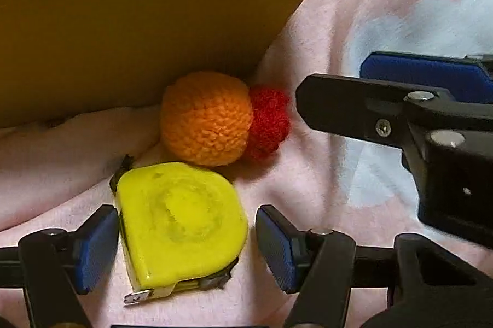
In a left-to-right scan of the image, is the mustard cardboard box at (24, 15) met after or before the midpoint? -> before
Which side of centre would the mustard cardboard box at (24, 15) appear on in a copy of this photo wrongly mirrored left-to-right once, right or left? -> right
To crop the orange crocheted ball out of the photo while keeping the yellow tape measure, which edge should you trim from: top or bottom? -> top
